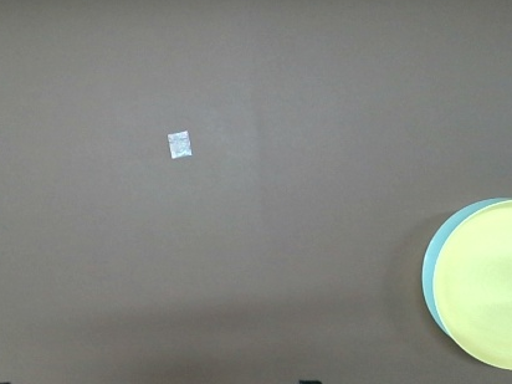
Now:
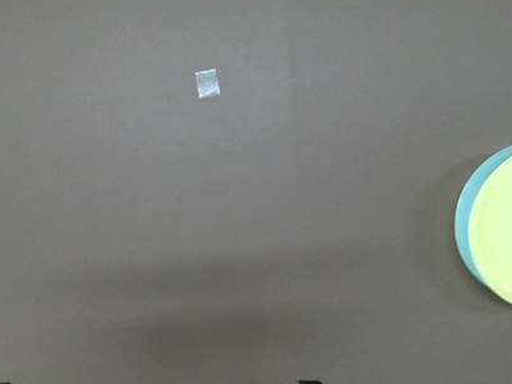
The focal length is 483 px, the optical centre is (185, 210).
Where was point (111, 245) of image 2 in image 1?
[86, 300]
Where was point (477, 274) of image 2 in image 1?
[442, 325]
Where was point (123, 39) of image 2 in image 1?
[100, 103]
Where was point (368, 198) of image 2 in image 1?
[336, 254]
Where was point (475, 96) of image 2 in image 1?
[435, 156]
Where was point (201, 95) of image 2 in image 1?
[174, 155]
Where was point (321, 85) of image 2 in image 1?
[288, 146]
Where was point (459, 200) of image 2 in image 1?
[425, 255]
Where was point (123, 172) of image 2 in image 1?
[99, 228]
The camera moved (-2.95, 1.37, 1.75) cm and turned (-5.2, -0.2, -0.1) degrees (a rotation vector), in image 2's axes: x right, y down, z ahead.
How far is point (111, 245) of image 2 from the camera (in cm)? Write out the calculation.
In image 1: (86, 300)
Lens distortion: small
Corrected for the turn = (86, 300) rotated by (5.2, 0.2, 0.1) degrees = (89, 255)
Shift in x = 89 − 111 = -22 px
Pixels from centre = 89 − 185 = -96 px
Depth = (focal length × move right − pixels from centre × move ahead) / shift = (483 × (-2.95) − (-96) × 1.75) / (-22) = (-1424.85 − (-168)) / (-22) = -1256.85 / (-22) = 57.1 cm
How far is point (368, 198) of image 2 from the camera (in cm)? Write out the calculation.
In image 1: (336, 254)
Lens distortion: small
Corrected for the turn = (336, 254) rotated by (5.2, 0.2, 0.1) degrees = (337, 210)
Shift in x = 337 − 368 = -31 px
Pixels from centre = 337 − 185 = 152 px
Depth = (focal length × move right − pixels from centre × move ahead) / shift = (483 × (-2.95) − 152 × 1.75) / (-31) = (-1424.85 − 266) / (-31) = -1690.85 / (-31) = 54.5 cm
